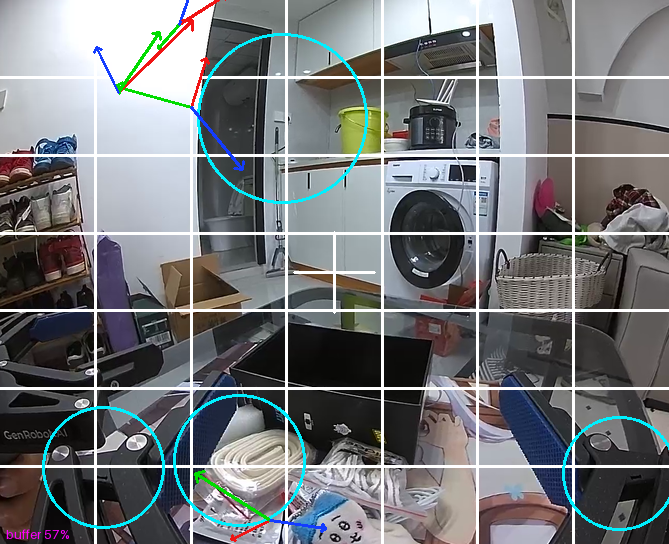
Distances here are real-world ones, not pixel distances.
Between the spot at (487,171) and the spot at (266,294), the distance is 5ft.
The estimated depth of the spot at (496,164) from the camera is 4ft.
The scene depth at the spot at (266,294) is 7ft.
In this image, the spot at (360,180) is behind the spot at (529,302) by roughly 3ft.
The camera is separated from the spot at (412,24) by 5ft.
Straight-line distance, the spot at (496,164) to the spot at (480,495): 5ft.
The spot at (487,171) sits 4ft from the camera.
